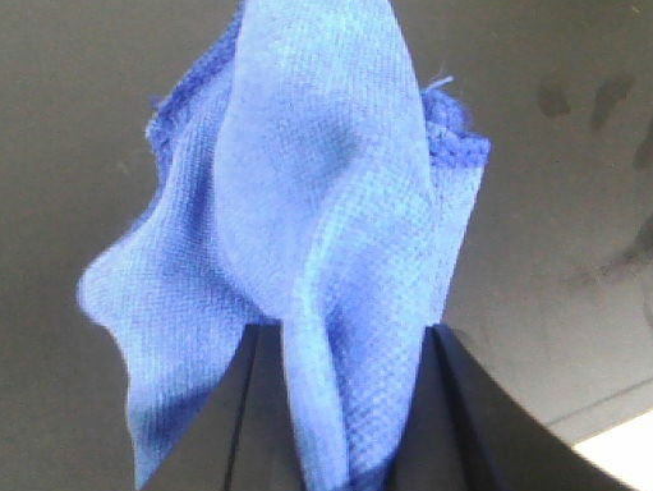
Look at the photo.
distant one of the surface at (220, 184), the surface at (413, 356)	The surface at (220, 184)
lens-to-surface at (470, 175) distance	13.5 cm
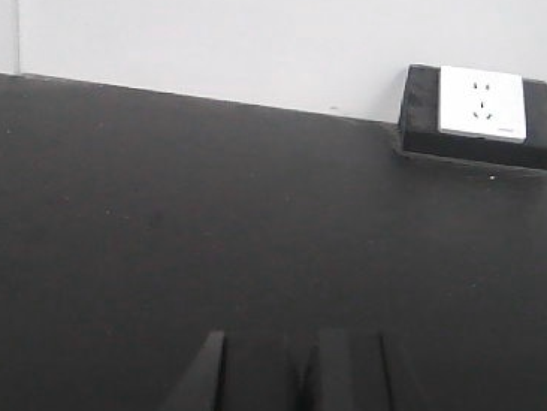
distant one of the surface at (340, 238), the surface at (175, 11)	The surface at (175, 11)
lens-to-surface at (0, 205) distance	53.1 cm
